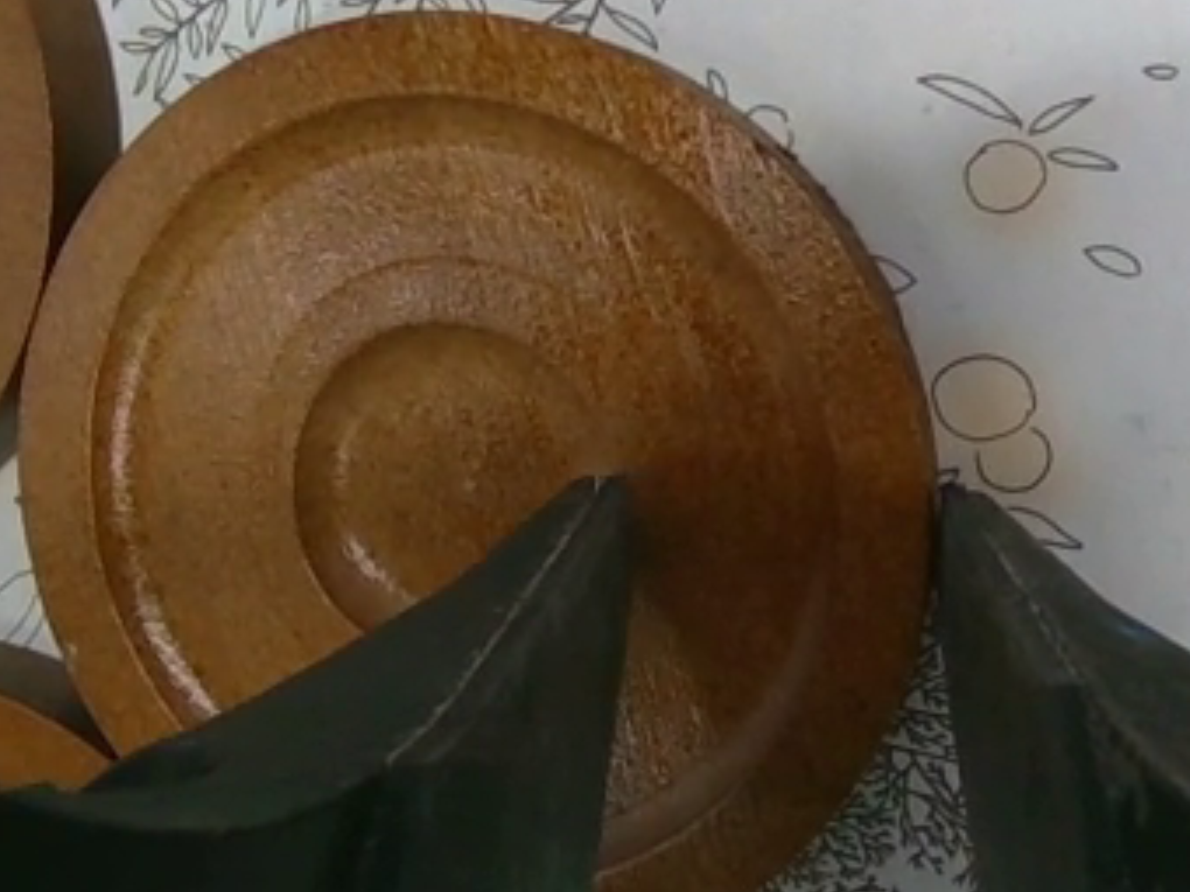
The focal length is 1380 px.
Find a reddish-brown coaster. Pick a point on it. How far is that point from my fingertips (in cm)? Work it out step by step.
Where the fingertips would meet: at (782, 518), depth ≈ 14.9 cm
Reddish-brown coaster: at (421, 271), depth ≈ 15.3 cm
Forward = object depth - fingertip depth = 15.3 - 14.9 = 0.4 cm
Right of the fingertips ≈ -4.0 cm
Down from the fingertips ≈ -2.7 cm
Distance = √(forward² + right² + down²) = √(0.4² + (-4.0)² + (-2.7)²) = 4.8 cm
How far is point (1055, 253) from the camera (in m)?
0.15
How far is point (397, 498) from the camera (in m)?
0.16
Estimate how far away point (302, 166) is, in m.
0.15
